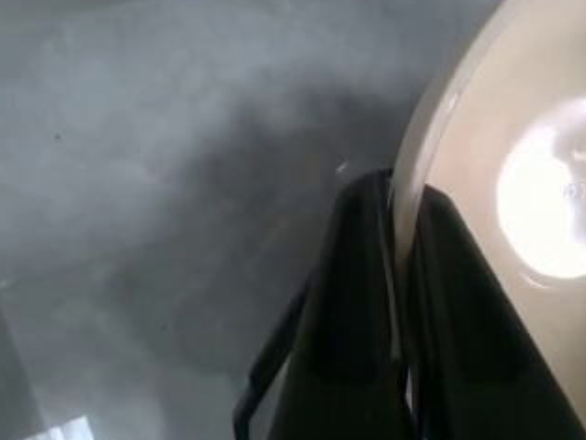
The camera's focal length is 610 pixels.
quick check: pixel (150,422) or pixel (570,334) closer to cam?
Pixel (570,334).
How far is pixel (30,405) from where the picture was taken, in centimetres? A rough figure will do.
70 cm.
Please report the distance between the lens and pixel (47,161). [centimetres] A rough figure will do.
65 cm.
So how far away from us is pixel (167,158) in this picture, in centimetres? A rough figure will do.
66 cm.
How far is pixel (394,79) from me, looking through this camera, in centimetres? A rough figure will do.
66 cm.
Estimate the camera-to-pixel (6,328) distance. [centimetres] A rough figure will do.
68 cm.
